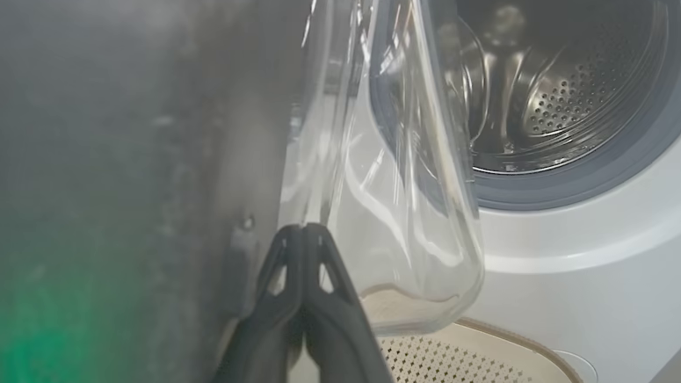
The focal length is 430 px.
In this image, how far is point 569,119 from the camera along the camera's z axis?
476mm

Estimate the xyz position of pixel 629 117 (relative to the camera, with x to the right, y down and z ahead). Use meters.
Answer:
(0.286, -0.073, 0.438)

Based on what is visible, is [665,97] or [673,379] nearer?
[665,97]

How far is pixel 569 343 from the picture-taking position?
0.565 metres

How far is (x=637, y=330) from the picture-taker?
529 mm

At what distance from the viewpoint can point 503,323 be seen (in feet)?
1.902

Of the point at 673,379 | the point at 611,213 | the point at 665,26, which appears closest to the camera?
the point at 665,26

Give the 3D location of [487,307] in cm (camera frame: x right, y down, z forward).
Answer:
(18.5, 14.8, 57.3)

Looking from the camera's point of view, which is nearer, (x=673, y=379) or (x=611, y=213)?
(x=611, y=213)

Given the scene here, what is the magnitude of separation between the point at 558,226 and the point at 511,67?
18.8 centimetres

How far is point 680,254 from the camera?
0.469m

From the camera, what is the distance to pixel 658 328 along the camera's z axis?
0.520 metres

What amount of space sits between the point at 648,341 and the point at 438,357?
0.247 meters

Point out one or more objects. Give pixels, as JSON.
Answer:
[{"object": "glass", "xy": [402, 162]}]

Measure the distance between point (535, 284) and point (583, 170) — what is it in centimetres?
14.8

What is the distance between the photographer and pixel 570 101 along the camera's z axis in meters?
0.468

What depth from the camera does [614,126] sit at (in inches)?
17.69

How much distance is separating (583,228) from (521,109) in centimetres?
15.0
